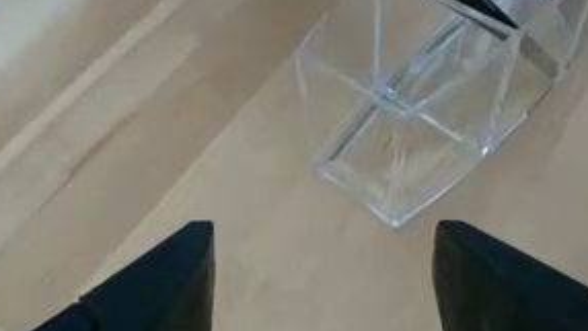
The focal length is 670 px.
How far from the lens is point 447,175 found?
31.3cm

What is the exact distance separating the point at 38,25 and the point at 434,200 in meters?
0.26

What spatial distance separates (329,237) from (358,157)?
1.80 inches

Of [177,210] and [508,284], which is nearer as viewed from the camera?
[508,284]

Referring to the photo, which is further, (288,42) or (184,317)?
(288,42)

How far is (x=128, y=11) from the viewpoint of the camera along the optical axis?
0.40 meters

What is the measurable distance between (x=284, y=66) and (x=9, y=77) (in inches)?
6.31

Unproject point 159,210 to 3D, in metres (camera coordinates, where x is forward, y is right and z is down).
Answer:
(0.313, -0.064, 0.021)

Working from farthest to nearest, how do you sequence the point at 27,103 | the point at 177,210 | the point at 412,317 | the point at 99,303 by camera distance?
the point at 27,103, the point at 177,210, the point at 412,317, the point at 99,303

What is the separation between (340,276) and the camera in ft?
0.94

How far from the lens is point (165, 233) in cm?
30.6

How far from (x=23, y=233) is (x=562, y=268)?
0.24 m

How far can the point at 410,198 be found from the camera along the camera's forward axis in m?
0.31

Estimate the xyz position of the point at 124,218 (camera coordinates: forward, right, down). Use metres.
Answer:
(0.312, -0.081, 0.025)

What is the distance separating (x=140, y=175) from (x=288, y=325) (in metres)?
0.11

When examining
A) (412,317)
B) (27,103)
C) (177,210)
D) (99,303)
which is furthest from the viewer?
(27,103)

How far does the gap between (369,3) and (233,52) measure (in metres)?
0.08

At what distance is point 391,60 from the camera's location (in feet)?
1.17

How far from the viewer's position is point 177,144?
33.6 cm

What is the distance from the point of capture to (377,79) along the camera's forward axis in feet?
1.15

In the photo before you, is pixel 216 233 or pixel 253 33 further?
pixel 253 33

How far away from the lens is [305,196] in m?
0.31

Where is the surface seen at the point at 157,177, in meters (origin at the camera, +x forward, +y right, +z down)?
(0.324, -0.068, 0.006)
